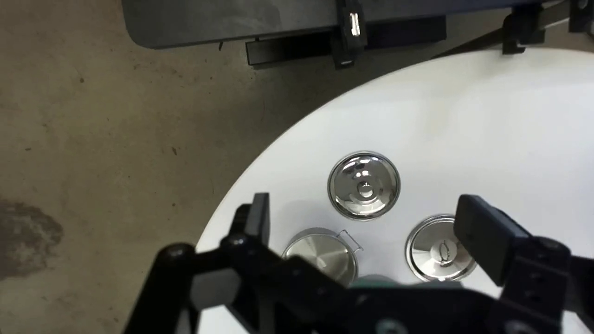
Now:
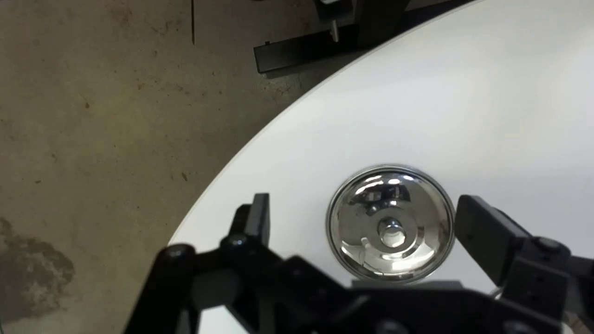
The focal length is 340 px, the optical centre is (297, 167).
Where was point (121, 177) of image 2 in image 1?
[114, 148]
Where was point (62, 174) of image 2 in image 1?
[54, 143]
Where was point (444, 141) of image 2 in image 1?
[396, 139]
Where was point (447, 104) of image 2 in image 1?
[399, 119]
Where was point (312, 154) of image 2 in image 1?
[321, 143]
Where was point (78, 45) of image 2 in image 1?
[75, 22]
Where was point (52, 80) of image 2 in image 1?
[46, 54]
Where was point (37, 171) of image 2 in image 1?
[28, 139]
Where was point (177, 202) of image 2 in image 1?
[166, 173]
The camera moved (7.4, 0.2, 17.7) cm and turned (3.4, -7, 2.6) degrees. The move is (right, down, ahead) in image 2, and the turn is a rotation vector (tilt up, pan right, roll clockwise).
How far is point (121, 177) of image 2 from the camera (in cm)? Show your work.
In image 1: (114, 148)
Lens distortion: small
With the camera's turn undone = (114, 148) rotated by (-3.4, 7, -2.6) degrees = (164, 176)
Disparity in x = 164 - 121 = 43 px
Pixels from centre = 164 - 297 = -133 px
Depth = (focal length * move right - pixels from centre * move ahead) / disparity = (340 * 7.4 - (-133) * 17.7) / 43 = (2516 - (-2354.1)) / 43 = 4870.1 / 43 = 113.3 cm
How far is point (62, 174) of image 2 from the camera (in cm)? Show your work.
In image 1: (54, 143)
Lens distortion: small
With the camera's turn undone = (54, 143) rotated by (-3.4, 7, -2.6) degrees = (112, 174)
Disparity in x = 112 - 62 = 50 px
Pixels from centre = 112 - 297 = -185 px
Depth = (focal length * move right - pixels from centre * move ahead) / disparity = (340 * 7.4 - (-185) * 17.7) / 50 = (2516 - (-3274.5)) / 50 = 5790.5 / 50 = 115.8 cm
